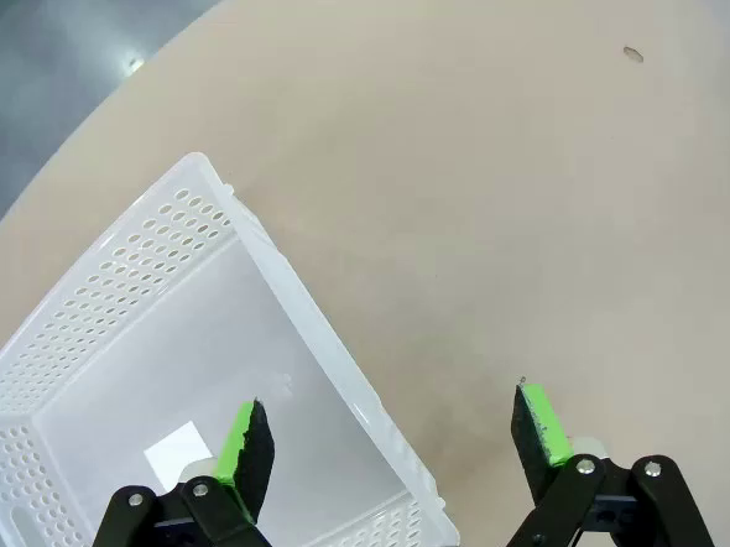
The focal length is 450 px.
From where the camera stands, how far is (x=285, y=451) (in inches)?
9.74

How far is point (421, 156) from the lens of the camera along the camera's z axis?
25.6cm

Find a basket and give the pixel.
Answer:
(314,318)

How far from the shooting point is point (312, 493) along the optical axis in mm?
242

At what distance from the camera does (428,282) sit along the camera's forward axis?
9.68 inches

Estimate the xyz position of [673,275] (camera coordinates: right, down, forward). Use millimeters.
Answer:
(182, 0, 221)

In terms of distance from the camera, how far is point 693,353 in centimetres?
21.3

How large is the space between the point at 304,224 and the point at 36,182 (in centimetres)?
26.2

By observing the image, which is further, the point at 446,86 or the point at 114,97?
the point at 114,97

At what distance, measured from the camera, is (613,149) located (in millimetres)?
236

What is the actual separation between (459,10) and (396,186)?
137 mm

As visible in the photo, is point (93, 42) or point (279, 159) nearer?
point (279, 159)

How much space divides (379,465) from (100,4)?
2207 mm

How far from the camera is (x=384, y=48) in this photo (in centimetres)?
26.9

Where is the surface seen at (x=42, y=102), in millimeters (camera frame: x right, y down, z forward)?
(-1402, -748, 1488)

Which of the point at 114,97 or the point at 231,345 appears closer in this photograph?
the point at 231,345

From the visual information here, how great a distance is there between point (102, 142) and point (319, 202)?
195 millimetres

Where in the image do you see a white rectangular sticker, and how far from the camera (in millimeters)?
(177,453), 259 millimeters

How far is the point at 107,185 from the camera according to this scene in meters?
0.294
